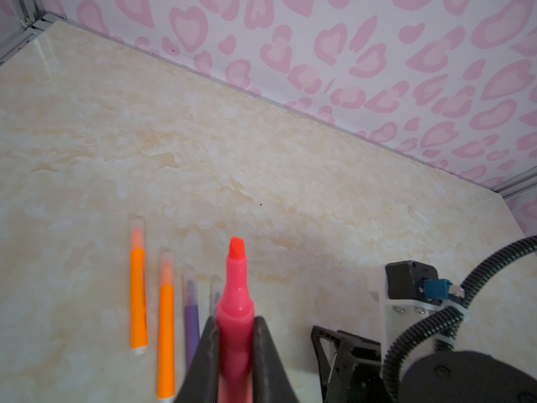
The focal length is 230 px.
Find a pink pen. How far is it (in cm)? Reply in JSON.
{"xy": [237, 304], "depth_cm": 8.0}
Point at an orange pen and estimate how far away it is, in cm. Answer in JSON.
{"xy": [138, 283], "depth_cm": 23.9}
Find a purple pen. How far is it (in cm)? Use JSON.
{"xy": [190, 286], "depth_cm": 26.3}
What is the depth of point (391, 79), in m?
0.459
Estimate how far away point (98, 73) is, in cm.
38.3
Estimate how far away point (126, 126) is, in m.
0.349
